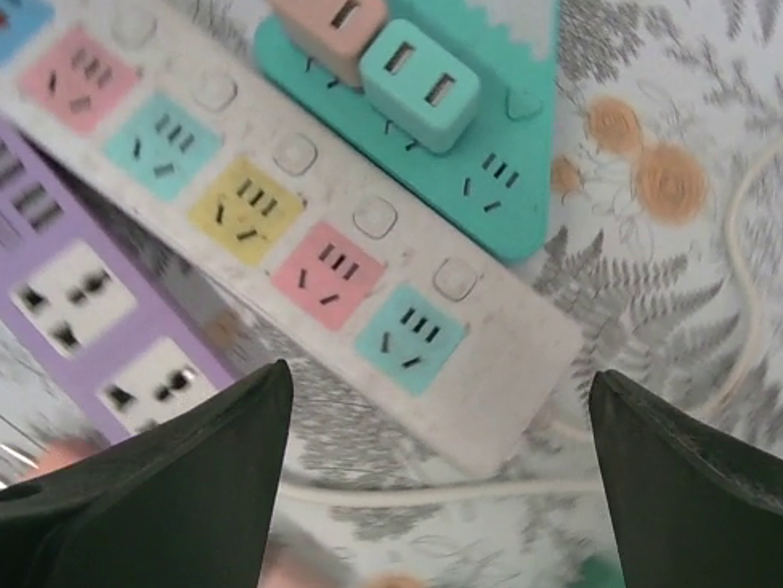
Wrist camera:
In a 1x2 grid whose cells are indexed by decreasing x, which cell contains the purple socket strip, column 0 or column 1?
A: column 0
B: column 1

B: column 1

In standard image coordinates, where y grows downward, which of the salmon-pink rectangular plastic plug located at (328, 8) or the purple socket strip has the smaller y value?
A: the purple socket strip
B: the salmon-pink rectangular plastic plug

B: the salmon-pink rectangular plastic plug

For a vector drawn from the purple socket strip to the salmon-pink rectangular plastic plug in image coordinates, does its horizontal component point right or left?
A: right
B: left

A: right

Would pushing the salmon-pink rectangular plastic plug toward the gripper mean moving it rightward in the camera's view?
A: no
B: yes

B: yes

